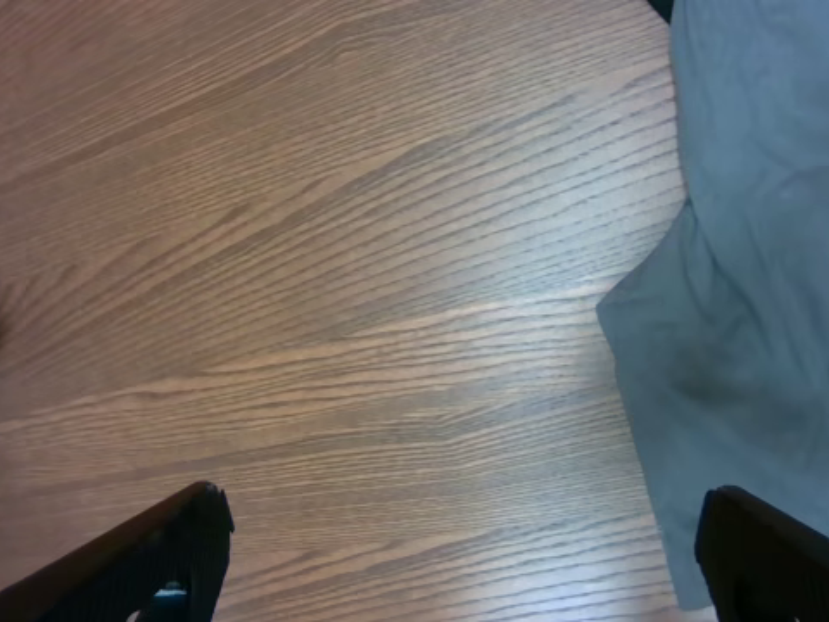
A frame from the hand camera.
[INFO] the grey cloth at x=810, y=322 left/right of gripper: Right
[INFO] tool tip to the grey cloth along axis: 21.0 centimeters
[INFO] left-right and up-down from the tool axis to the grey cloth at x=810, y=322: 19.4 centimeters to the right, 6.5 centimeters down
